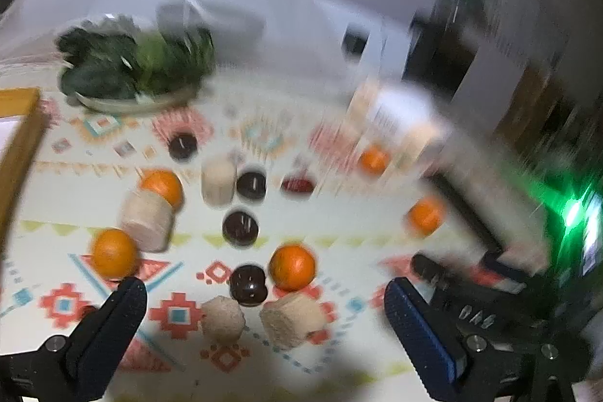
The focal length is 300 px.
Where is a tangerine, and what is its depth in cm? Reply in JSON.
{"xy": [291, 267], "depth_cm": 19.0}
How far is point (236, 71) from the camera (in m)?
0.427
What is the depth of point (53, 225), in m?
0.186
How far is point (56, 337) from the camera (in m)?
0.064
